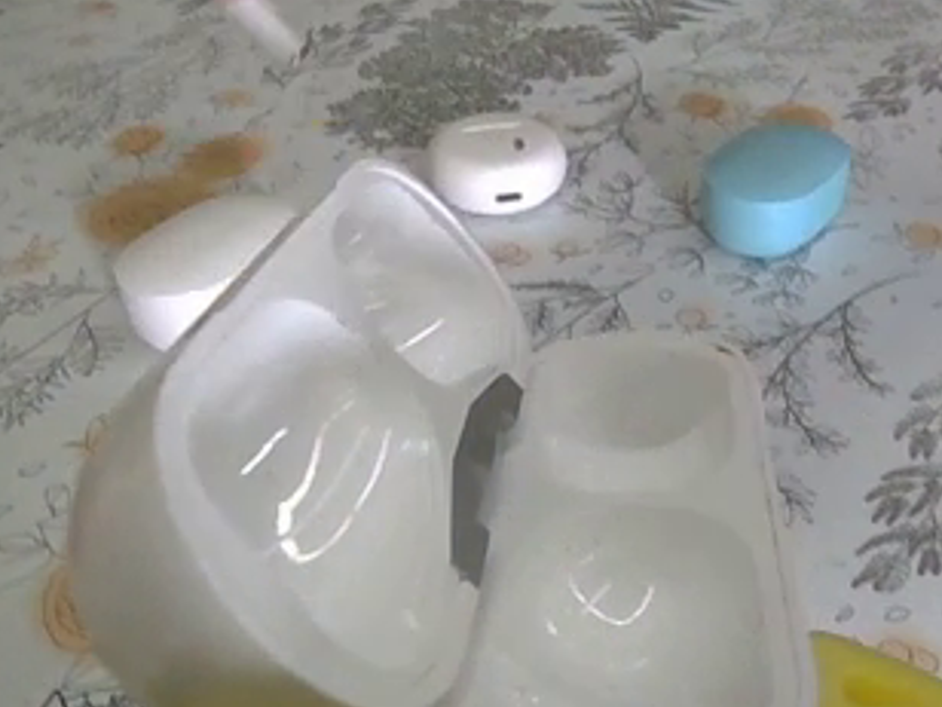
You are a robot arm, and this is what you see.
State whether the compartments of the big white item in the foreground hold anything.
The compartments look empty.
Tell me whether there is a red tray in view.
No, there isn't one.
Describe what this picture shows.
An open white case with hollow compartments is in the foreground, with two rounded white objects and a rounded light blue one behind it on a surface printed with flowers and leaves.
Judging by the image, how wide do you think the pale blue case at column 775, row 188 is? Report lengths in centimetres. Roughly is fine.
5cm
How wide must the gripper open to fit around the white pebble case at column 500, row 166? Report lengths in centimetres. Roughly is fine.
roughly 5cm
Work out which of the open white charging case at column 622, row 668 and the pale blue case at column 775, row 188 is closer to the camera.
The open white charging case sits closer.
